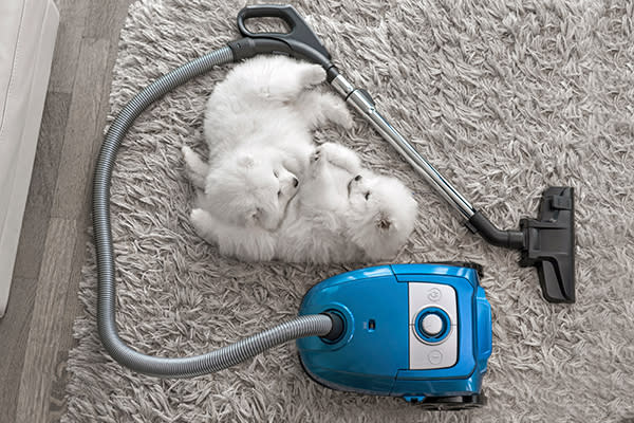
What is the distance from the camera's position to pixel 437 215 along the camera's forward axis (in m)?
1.55

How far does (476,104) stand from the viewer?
1604mm

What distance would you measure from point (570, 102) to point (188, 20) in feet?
3.96

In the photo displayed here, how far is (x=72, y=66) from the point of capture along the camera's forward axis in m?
1.60

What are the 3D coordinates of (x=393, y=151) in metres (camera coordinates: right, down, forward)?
(0.23, -0.18, 1.58)

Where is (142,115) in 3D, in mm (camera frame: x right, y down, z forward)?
(-525, -287, 1569)

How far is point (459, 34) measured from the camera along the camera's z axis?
5.36 feet

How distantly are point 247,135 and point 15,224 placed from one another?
2.13 feet

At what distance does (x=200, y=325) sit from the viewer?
147 centimetres

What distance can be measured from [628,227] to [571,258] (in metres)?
0.25

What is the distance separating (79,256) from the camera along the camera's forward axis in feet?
4.97

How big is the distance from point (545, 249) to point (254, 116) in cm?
89

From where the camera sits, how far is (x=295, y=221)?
1.37 meters

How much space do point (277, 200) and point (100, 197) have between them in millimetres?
537

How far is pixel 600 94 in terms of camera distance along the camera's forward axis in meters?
1.63

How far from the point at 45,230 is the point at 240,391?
734 mm

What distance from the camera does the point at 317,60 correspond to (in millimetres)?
1547

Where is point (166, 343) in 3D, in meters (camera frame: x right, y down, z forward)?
(-0.42, 0.37, 1.46)

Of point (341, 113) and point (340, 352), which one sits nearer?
point (340, 352)

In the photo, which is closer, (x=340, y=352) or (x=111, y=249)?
(x=340, y=352)
